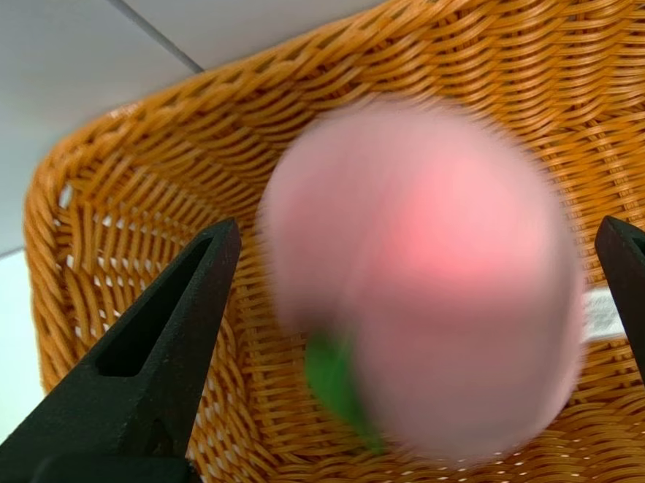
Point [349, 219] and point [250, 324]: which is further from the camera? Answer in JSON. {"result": "point [250, 324]"}
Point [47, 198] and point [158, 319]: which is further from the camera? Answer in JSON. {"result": "point [47, 198]"}
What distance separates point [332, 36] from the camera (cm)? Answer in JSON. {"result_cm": 16.2}
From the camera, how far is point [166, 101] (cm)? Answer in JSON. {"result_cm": 18.1}
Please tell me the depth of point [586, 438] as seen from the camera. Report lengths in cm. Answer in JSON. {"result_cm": 17.1}
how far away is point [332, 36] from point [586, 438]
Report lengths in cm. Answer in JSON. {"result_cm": 17.7}
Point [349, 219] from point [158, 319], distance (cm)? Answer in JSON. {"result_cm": 7.2}
